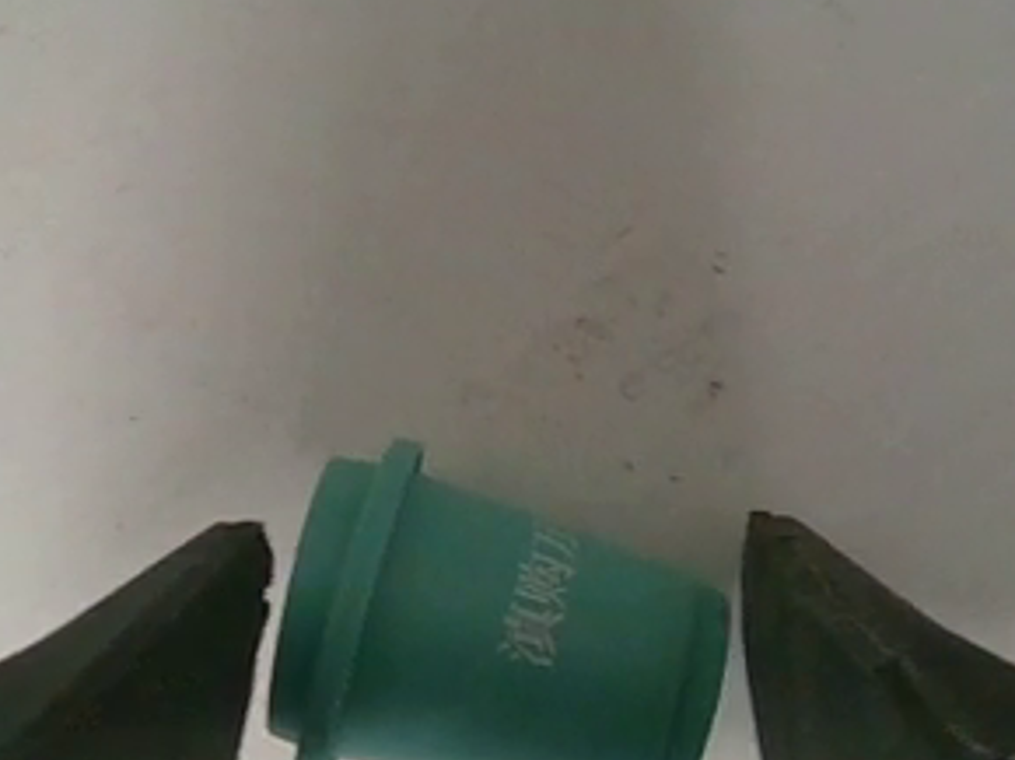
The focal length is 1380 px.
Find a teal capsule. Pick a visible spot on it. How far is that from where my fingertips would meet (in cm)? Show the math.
Where the fingertips would meet: at (451, 567), depth ≈ 14.9 cm
Teal capsule: at (498, 639), depth ≈ 13.0 cm
Ahead = object depth − fingertip depth = 13.0 − 14.9 = -1.9 cm
Right of the fingertips ≈ 0.5 cm
Down from the fingertips ≈ 0.5 cm
Straight-line distance = √(ahead² + right² + down²) = √((-1.9)² + 0.5² + 0.5²) = 2.0 cm
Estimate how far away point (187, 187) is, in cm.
16.3
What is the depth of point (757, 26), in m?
0.145
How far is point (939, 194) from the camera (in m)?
0.143
